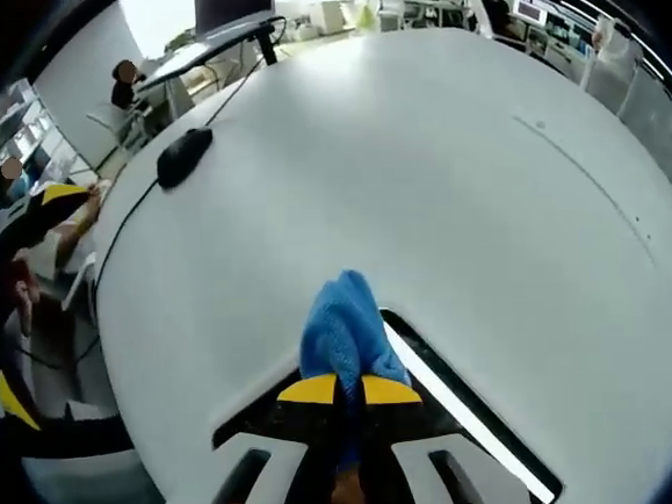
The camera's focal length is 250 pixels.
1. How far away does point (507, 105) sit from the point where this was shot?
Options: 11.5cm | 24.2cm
24.2cm
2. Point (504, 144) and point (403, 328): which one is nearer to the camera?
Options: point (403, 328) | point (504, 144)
point (403, 328)
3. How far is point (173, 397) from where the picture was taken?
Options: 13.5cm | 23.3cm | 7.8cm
13.5cm
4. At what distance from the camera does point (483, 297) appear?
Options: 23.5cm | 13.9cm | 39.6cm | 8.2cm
13.9cm
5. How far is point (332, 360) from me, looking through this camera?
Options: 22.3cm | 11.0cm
11.0cm
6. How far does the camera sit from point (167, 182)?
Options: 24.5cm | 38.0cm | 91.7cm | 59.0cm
24.5cm
